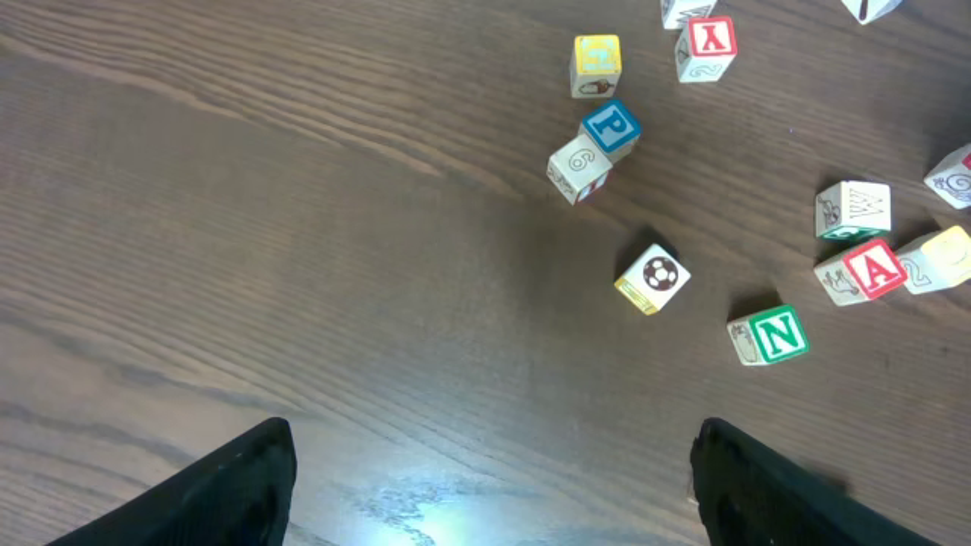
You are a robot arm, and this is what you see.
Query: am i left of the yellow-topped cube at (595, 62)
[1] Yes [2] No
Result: [1] Yes
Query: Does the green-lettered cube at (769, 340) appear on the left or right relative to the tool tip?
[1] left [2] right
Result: [2] right
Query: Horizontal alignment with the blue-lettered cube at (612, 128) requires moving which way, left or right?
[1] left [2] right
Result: [2] right
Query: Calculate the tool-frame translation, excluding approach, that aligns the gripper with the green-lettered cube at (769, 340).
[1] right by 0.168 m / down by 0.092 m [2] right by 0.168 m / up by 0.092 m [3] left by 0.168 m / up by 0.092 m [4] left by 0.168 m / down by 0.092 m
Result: [1] right by 0.168 m / down by 0.092 m
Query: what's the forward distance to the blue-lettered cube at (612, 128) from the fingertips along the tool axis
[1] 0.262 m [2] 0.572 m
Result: [1] 0.262 m
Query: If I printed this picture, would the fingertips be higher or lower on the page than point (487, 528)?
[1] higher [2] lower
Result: [1] higher
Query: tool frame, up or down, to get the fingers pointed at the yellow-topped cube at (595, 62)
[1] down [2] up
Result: [2] up
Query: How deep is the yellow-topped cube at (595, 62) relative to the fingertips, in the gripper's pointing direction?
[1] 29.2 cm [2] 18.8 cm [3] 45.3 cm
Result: [1] 29.2 cm
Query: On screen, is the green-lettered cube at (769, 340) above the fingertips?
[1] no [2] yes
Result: [2] yes
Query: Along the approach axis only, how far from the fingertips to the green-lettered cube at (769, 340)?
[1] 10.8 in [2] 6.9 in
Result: [2] 6.9 in
